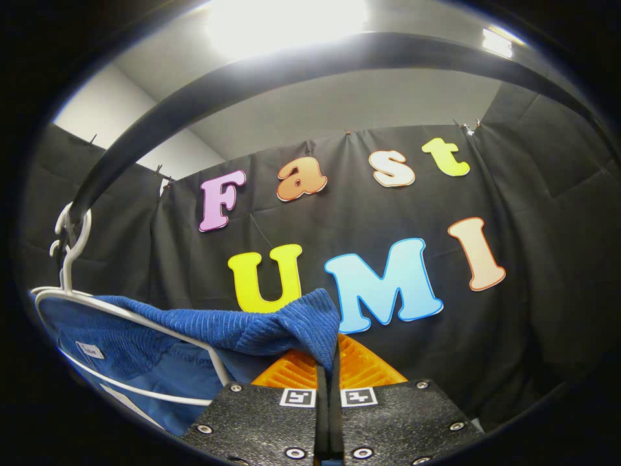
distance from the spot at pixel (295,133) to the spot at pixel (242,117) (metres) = 0.81
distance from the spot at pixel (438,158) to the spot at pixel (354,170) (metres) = 0.44
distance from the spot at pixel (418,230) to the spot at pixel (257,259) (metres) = 0.66
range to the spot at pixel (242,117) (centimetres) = 222
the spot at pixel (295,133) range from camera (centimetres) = 266
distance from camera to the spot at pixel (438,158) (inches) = 32
